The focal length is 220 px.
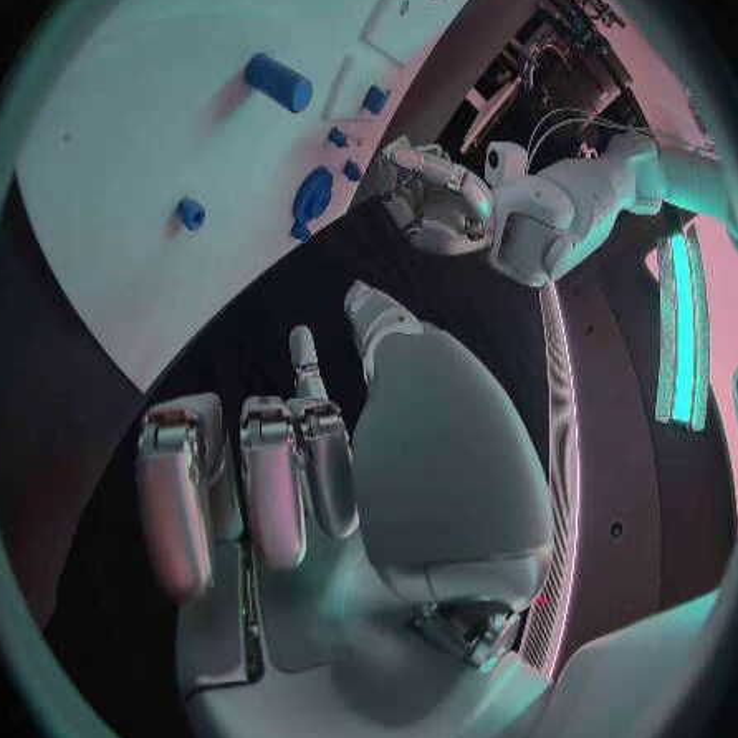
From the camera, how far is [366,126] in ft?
0.72

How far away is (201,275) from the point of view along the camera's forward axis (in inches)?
6.06

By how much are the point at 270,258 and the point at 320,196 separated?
0.09 m

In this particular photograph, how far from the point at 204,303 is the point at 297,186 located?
137 millimetres

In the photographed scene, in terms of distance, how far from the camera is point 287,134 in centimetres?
13.4

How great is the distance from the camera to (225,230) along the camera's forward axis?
0.15m

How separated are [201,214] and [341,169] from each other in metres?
0.22

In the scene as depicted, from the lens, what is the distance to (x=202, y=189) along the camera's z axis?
0.326 feet

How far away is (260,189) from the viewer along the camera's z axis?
156 mm

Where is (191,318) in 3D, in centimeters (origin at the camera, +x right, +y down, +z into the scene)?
(-17.2, -4.0, 17.4)

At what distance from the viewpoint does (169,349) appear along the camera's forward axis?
0.16m

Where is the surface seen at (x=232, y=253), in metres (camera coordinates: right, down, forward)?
(-0.130, -0.089, 0.180)

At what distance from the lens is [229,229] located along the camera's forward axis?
0.15 metres

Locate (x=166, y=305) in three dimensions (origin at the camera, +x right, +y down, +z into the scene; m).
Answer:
(-0.160, -0.042, 0.131)

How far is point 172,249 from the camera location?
0.346 ft
